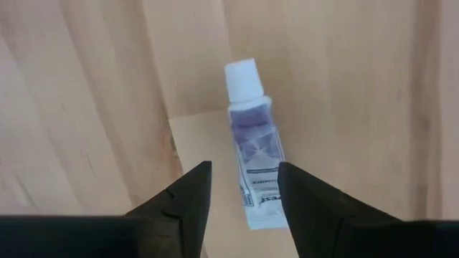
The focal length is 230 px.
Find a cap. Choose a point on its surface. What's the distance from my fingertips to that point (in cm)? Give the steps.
Where the fingertips would meet: pixel (250, 170), depth ≈ 10.9 cm
Cap: pixel (244, 86), depth ≈ 11.2 cm
Ahead = object depth - fingertip depth = 11.2 - 10.9 = 0.3 cm
Right of the fingertips ≈ -0.2 cm
Down from the fingertips ≈ -4.0 cm
Distance = sqrt(ahead^2 + right^2 + down^2) = sqrt(0.3^2 + (-0.2)^2 + (-4.0)^2) = 4.0 cm
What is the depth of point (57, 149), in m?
0.17
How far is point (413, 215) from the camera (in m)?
0.13
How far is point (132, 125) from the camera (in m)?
0.15
